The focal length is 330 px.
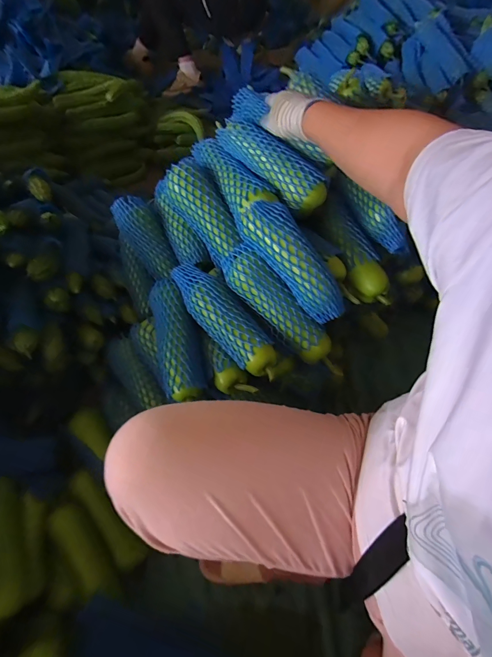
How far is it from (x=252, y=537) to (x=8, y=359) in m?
0.53

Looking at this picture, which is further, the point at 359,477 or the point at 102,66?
the point at 102,66

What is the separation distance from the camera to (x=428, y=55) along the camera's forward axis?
941 millimetres

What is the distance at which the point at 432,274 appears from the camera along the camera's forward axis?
0.921ft

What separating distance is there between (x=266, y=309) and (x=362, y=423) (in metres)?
0.23

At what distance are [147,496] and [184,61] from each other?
6.053 feet

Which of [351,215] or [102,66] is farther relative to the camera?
[102,66]

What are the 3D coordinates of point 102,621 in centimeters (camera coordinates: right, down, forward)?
(-22.7, 46.3, 52.1)

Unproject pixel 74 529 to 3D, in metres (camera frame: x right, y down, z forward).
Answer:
(-0.294, 0.345, 0.565)

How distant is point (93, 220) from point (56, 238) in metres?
0.22

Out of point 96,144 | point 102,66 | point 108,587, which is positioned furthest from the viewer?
point 102,66

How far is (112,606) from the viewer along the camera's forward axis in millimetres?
535

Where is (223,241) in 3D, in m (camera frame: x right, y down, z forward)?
(-0.042, -0.162, 0.612)

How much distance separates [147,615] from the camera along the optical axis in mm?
539

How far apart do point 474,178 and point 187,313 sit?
45.3cm

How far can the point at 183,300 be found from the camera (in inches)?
23.35

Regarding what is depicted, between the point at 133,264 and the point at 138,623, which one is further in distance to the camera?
the point at 133,264

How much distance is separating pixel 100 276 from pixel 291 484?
23.05 inches

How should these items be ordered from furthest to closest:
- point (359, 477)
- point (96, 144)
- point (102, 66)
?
point (102, 66) → point (96, 144) → point (359, 477)

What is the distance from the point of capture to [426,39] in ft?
3.15

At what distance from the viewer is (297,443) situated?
422mm

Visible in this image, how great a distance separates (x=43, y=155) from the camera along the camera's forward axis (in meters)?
1.13

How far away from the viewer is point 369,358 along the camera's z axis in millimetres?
817
